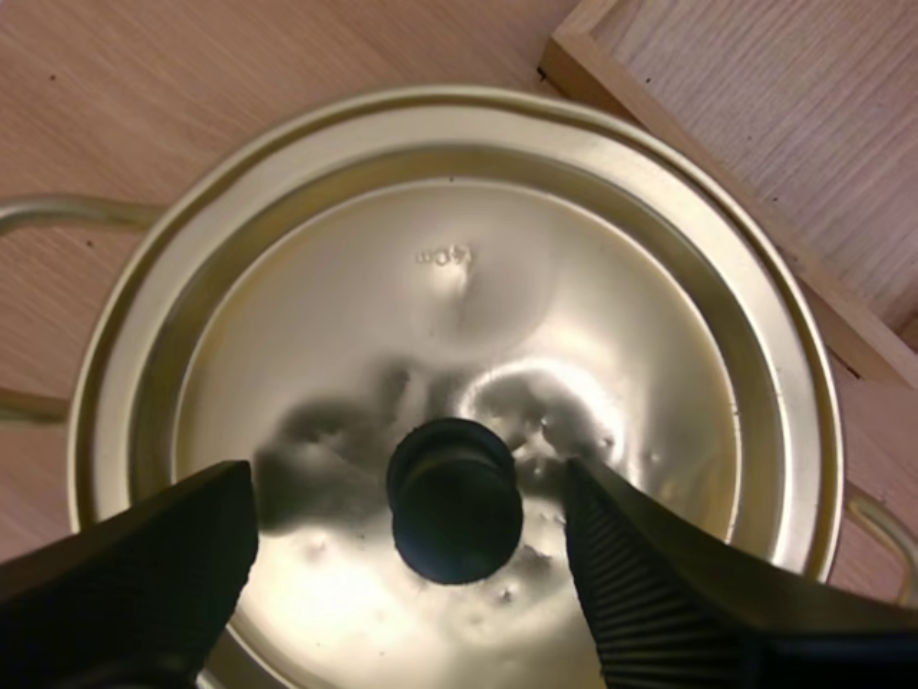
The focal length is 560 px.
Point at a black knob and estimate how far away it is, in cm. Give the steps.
Location: (455, 498)
Edge pixels: (392, 510), (518, 491)
Size in pixels = √((518 − 392)² + (510 − 491)²) = 127 px
Real size ≈ 2.5 cm
Distance from the camera = focal length × real size ÷ size in pixels = 560 × 2.5 ÷ 127 = 11.0 cm
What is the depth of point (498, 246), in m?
0.126
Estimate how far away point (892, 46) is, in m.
0.182
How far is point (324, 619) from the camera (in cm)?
13.8
